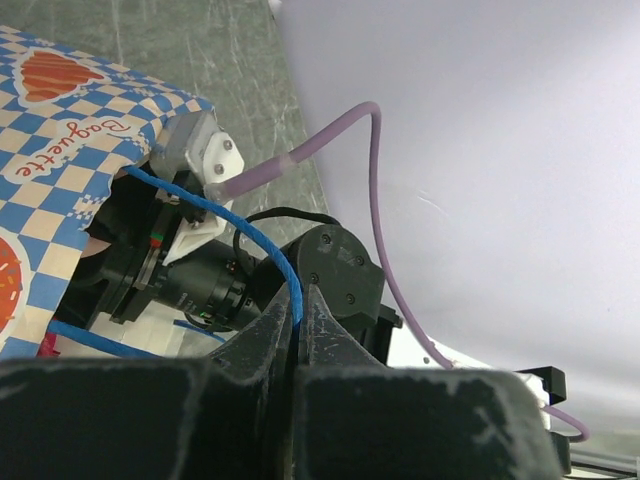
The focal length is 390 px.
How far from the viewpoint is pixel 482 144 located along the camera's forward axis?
688mm

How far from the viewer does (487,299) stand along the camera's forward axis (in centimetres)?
78.8

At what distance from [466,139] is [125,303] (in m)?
0.636

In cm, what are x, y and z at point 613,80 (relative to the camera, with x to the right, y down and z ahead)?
(43.2, -23.8, 56.8)

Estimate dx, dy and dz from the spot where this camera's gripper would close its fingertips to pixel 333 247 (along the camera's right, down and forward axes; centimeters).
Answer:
(0.7, -1.6, 8.6)

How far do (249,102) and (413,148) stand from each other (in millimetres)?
318

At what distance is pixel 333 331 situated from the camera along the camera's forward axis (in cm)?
9.9

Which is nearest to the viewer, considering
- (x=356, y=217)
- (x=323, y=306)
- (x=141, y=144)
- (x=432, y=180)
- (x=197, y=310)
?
(x=323, y=306)

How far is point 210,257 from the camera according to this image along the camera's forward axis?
0.259 metres

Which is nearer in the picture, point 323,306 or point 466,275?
point 323,306

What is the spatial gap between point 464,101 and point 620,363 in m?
0.559

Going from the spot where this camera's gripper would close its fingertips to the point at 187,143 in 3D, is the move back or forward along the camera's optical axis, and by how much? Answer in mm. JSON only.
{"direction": "forward", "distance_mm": 50}

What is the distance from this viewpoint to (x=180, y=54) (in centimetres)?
57.4

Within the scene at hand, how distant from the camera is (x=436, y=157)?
2.420ft

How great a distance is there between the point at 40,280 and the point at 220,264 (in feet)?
0.373

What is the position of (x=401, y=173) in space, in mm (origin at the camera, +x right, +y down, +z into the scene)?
(165, -138, 784)

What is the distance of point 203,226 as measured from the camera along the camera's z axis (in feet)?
0.753

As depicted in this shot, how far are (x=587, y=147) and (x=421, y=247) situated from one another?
13.21 inches

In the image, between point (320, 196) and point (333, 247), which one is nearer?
point (333, 247)

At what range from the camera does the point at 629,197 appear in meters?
0.611

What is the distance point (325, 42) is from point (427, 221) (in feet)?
1.354

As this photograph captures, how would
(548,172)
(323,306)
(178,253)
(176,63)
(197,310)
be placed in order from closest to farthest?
(323,306)
(178,253)
(197,310)
(176,63)
(548,172)

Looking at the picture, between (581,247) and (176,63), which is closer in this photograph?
(176,63)

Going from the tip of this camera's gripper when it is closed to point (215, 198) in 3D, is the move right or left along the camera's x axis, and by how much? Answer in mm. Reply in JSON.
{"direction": "left", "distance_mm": 56}

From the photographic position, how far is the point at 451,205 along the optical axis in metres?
0.754

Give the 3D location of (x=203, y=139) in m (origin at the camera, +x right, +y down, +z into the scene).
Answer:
(-0.061, -0.054, 0.205)

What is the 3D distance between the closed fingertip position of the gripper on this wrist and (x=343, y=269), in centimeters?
8.6
